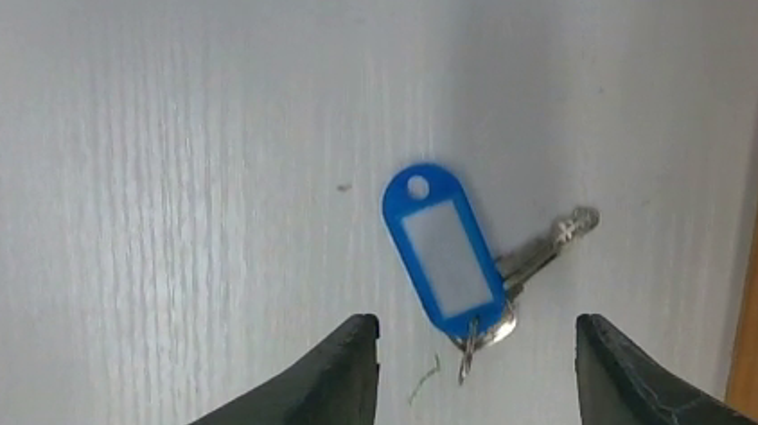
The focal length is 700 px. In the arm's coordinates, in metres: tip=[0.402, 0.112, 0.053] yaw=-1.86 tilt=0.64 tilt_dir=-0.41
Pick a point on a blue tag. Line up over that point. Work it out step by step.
Blue tag: pixel (428, 214)
Spot straight below the gripper: (464, 273)
Error right in the image ≈ -0.009 m
Error up in the image ≈ 0.016 m
Image right, in the arm's axes = (cos(yaw), sin(yaw)) = (cos(-1.86), sin(-1.86)) = (-0.285, -0.958)
Image up, in the arm's axes = (-sin(yaw), cos(yaw)) = (0.958, -0.285)
Move = error right · image right + error up · image up = -0.009 · (-0.285, -0.958) + 0.016 · (0.958, -0.285) = (0.018, 0.004) m
Target = tip + move = (0.402, 0.112) + (0.018, 0.004) = (0.420, 0.116) m
Length of the move = √(0.018² + 0.004²) = 0.018 m
Lined up already (within 0.02 m)? 0.018 < 0.02, so yes
